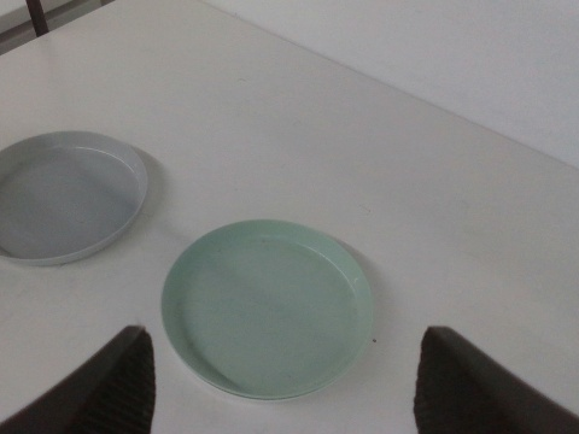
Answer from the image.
Does the pale mint green bowl seen at x=267, y=304 have a width below 11 inches?
=> yep
relative to the pale mint green bowl seen at x=267, y=304, is the grey bowl seen at x=56, y=195 left or right in the picture?
=> left
Direction in the image for moving the grey bowl seen at x=56, y=195 to the pale mint green bowl seen at x=267, y=304? Answer up or down.
=> down
